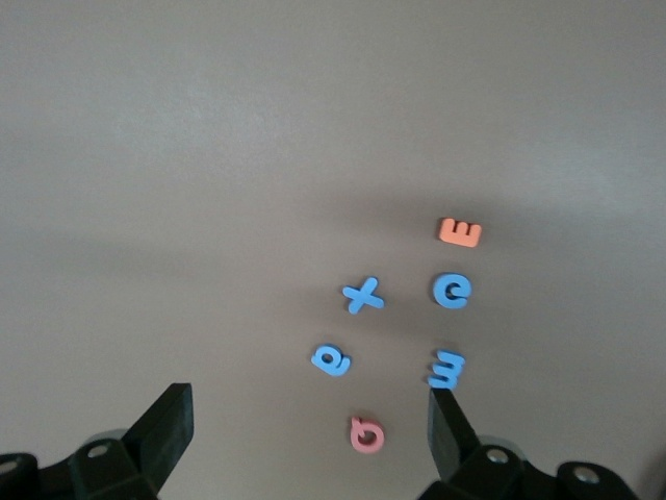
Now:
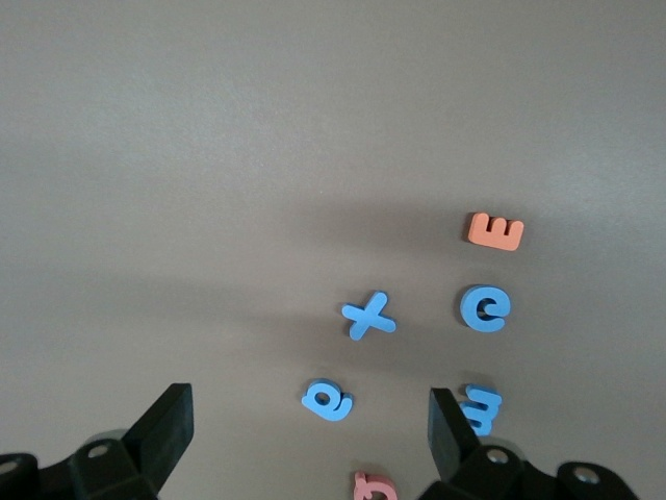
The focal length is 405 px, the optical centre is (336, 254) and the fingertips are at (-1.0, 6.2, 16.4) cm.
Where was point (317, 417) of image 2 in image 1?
[323, 372]
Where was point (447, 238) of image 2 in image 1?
[423, 235]
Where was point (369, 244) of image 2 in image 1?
[364, 240]
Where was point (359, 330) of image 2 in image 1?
[356, 306]
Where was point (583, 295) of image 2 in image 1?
[527, 281]
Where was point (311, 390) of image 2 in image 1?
[319, 351]
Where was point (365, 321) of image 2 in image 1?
[361, 299]
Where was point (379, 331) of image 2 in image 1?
[371, 307]
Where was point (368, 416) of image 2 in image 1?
[363, 372]
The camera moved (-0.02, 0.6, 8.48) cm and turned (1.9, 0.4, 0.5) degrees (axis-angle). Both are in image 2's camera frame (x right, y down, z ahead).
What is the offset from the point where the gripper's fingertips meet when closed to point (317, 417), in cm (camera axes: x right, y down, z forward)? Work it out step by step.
In image 1: (323, 372)
Lens distortion: small
With the camera's turn undone = (323, 372) rotated by (-1.9, -0.4, -0.5) degrees = (321, 387)
Parallax in y = 387 - 417 = -30 px
Pixels from centre = 387 - 254 = 133 px
Depth = (focal length * move down - pixels from centre * move ahead) / parallax = (405 * 0.6 - 133 * 8.48) / (-30) = (243 - 1127.84) / (-30) = -884.84 / (-30) = 29.5 cm
Right of the camera = (x - centre x) * depth / focal length = (317 - 336) * 29.5 / 405 = -1.4 cm
Down from the camera = (y - centre y) * depth / focal length = (417 - 254) * 29.5 / 405 = 11.9 cm
From the fingertips = (right, down, depth) - fingertips = (-1.4, 11.9, 29.5) - (-1.0, 6.2, 16.4) = (-0.4, 5.7, 13.1) cm
If I closed now, would that point be between the fingertips? no
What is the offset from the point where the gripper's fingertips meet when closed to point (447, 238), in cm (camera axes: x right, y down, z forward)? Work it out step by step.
In image 1: (423, 235)
Lens distortion: small
With the camera's turn undone = (423, 235) rotated by (-1.9, -0.4, -0.5) degrees = (420, 248)
Parallax in x = 420 - 447 = -27 px
Pixels from centre = 420 - 336 = 84 px
Depth = (focal length * move right - pixels from centre * move ahead) / parallax = (405 * (-0.02) - 84 * 8.48) / (-27) = (-8.1 - 712.32) / (-27) = -720.42 / (-27) = 26.7 cm
Right of the camera = (x - centre x) * depth / focal length = (447 - 336) * 26.7 / 405 = 7.3 cm
Down from the camera = (y - centre y) * depth / focal length = (238 - 254) * 26.7 / 405 = -1.1 cm
From the fingertips = (right, down, depth) - fingertips = (7.3, -1.1, 26.7) - (-1.0, 6.2, 16.4) = (8.3, -7.3, 10.3) cm
If I closed now, would that point be between the fingertips? no
